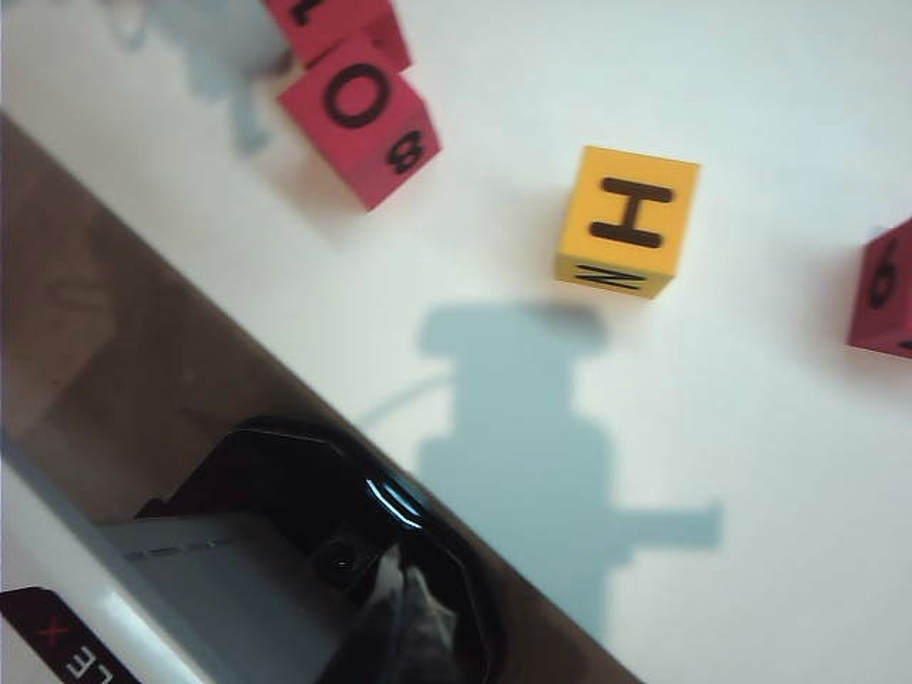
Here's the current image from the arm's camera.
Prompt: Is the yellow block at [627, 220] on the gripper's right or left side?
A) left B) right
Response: B)

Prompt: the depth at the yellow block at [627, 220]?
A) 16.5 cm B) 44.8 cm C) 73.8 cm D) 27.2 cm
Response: D)

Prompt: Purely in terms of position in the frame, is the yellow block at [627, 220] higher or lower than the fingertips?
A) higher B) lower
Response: A)

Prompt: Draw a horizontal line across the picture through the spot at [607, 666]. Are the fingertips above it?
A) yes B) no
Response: A)

